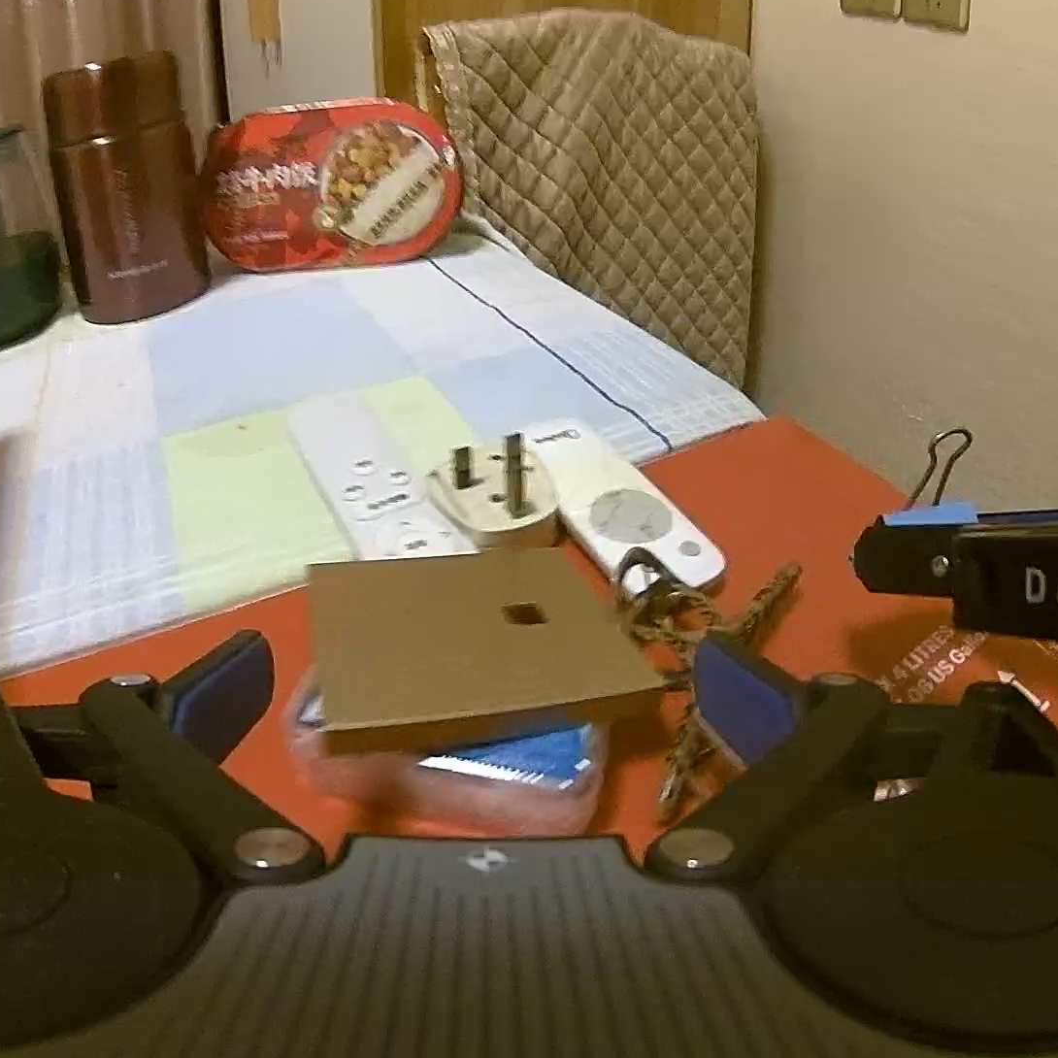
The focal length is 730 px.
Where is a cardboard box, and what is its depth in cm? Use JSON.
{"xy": [480, 646], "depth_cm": 19.4}
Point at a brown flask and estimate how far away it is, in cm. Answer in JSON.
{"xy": [124, 174], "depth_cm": 43.3}
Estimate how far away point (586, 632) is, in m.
0.202
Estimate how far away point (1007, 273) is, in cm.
60.2
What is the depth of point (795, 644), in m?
0.232
